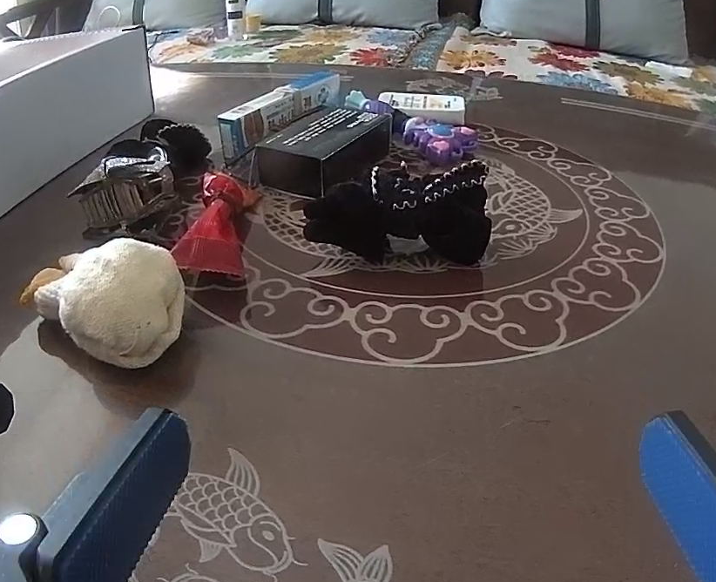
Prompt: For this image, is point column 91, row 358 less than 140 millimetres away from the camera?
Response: No.

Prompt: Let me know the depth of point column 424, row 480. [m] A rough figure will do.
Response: It's 0.19 metres away.

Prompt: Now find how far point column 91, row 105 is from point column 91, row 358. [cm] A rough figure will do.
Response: Just about 31 centimetres.

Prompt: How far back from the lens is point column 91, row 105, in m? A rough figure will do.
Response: Close to 0.45 metres.

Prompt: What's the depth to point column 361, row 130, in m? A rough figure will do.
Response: Looks like 0.39 metres.

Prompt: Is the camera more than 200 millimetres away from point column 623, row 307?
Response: Yes.

